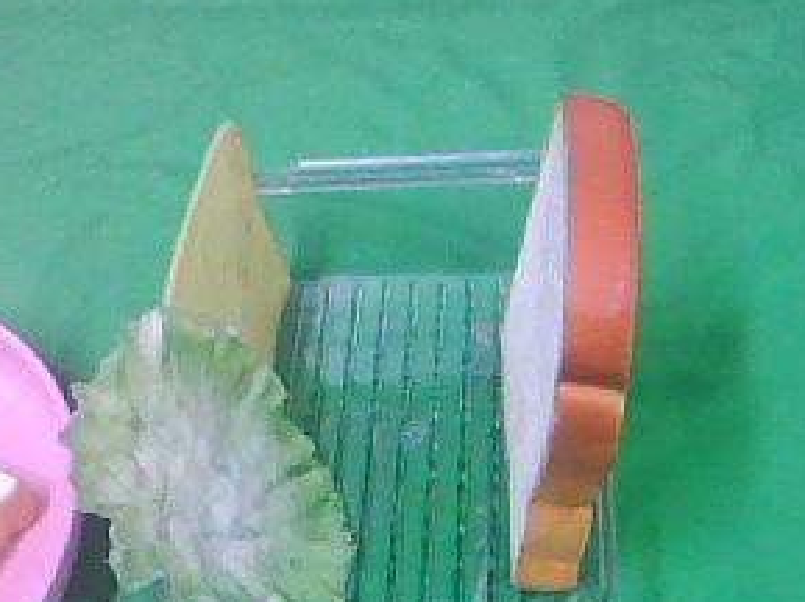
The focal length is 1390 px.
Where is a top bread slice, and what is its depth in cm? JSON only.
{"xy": [572, 291], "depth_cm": 35.7}
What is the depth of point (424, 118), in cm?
58.4
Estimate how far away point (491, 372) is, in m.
0.498
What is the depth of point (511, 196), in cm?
54.4
